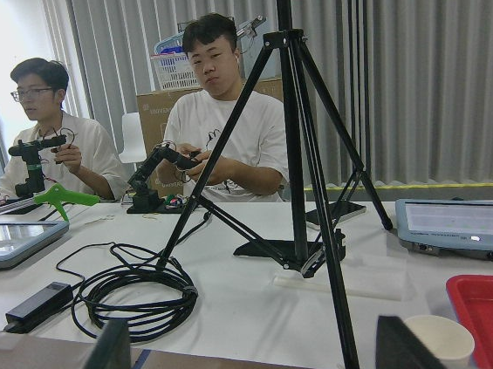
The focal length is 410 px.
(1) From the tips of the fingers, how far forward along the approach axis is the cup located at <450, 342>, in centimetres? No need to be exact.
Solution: Around 25 cm.
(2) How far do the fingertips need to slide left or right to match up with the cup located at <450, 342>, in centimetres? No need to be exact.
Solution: 23 cm right.
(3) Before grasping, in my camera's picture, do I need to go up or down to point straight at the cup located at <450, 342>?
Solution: Down.
